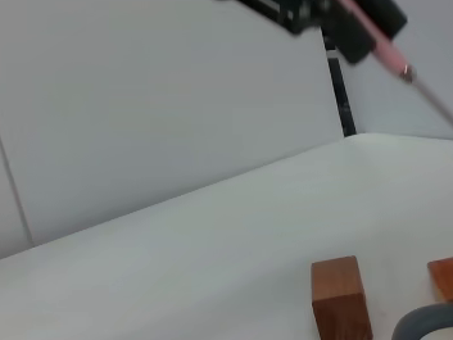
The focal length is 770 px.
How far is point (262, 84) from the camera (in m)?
0.936
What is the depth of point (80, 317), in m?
0.604
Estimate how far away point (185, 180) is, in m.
0.917
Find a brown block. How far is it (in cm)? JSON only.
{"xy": [338, 293], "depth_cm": 44.8}
